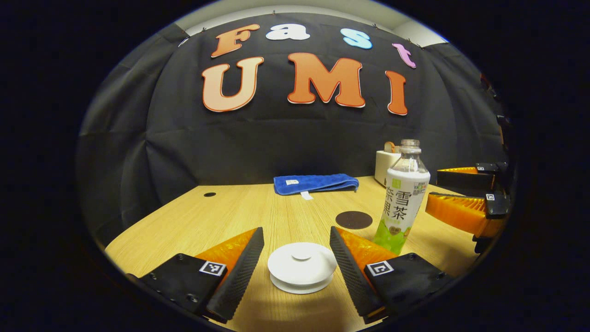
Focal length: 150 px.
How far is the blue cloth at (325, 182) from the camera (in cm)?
63.9
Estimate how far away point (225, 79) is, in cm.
51.3
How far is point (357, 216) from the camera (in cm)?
35.9
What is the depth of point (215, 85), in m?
0.518
